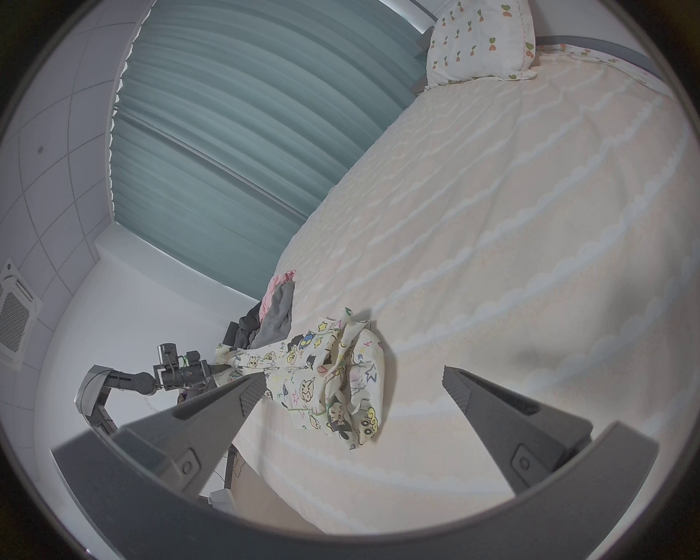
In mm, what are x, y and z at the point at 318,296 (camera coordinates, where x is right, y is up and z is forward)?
(-86, -43, 507)

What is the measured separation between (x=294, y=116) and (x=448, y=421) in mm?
1649

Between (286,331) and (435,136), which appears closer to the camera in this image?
(435,136)

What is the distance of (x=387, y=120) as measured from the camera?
107.0 centimetres

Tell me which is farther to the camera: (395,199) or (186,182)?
(186,182)

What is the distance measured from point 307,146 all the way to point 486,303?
1.536m

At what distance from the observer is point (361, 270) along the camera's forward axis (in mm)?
383

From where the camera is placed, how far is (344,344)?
0.256 meters

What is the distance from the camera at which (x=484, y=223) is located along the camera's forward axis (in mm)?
196

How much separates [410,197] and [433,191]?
61 mm

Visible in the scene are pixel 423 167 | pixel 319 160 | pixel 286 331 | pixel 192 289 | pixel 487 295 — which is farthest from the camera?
pixel 192 289

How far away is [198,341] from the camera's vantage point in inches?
76.92

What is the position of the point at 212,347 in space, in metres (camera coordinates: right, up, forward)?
(-1.777, -0.867, 2.041)

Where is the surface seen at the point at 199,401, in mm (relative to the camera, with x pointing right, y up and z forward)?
(-52, -42, 48)

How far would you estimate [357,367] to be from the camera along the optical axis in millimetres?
240

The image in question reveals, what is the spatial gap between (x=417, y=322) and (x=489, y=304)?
0.087 metres

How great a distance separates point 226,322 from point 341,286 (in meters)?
2.544

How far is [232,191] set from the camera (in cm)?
143.8

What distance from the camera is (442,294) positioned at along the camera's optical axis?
0.690 feet

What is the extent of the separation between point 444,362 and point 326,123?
152.9 centimetres

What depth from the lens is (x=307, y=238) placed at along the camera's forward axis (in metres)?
1.037

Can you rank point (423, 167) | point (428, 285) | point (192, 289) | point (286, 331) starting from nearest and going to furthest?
point (428, 285) → point (423, 167) → point (286, 331) → point (192, 289)

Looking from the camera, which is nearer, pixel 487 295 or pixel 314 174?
pixel 487 295
